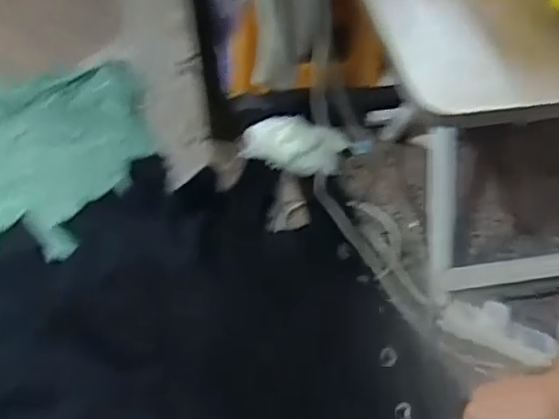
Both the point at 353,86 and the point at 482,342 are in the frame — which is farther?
the point at 353,86

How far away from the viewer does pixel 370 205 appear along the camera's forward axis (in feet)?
3.502

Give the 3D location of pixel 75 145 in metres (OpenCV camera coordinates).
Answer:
(-0.413, -0.131, 1.210)

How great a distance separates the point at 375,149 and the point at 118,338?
1.944 ft

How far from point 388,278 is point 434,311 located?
93 millimetres

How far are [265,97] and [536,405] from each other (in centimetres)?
72.0

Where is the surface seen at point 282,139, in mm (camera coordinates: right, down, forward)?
(5, -128, 1082)

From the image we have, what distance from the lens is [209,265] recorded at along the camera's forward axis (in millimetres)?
878

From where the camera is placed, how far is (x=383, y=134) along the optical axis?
1.128 m

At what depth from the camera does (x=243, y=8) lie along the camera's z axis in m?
1.089

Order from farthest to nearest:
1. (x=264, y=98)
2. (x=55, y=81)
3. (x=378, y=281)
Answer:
(x=55, y=81)
(x=264, y=98)
(x=378, y=281)

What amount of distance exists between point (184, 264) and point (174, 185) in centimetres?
35.8

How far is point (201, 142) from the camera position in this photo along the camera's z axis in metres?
1.146

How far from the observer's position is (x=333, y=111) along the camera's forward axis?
109.4cm

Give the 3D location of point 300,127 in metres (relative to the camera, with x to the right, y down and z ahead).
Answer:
(0.039, -0.150, 1.083)

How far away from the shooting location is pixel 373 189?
110.0 cm

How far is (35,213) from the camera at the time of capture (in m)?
1.259

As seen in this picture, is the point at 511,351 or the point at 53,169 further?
the point at 53,169

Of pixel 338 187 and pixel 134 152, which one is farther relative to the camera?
pixel 134 152

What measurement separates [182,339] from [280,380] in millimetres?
149

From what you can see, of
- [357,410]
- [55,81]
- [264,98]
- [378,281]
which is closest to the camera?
[357,410]

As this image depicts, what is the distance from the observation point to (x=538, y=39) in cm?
52.8

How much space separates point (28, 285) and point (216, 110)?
1.471 ft
